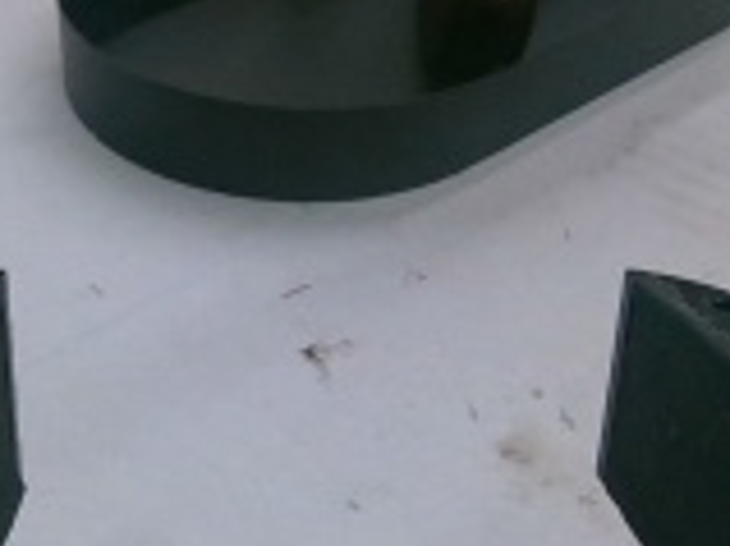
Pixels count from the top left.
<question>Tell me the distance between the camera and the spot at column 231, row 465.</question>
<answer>That's 0.209 meters.</answer>
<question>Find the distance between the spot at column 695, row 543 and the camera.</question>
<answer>Roughly 0.096 meters.</answer>
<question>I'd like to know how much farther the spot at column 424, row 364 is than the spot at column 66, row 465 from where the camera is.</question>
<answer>My estimate is 0.035 meters.</answer>
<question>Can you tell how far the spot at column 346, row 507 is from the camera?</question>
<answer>0.205 meters or so.</answer>
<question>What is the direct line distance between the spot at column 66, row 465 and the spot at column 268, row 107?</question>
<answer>About 0.109 meters, straight-line.</answer>
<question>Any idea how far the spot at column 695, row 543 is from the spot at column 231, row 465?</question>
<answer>Roughly 0.129 meters in a straight line.</answer>
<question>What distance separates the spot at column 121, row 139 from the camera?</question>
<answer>The camera is 0.287 meters from the spot at column 121, row 139.</answer>
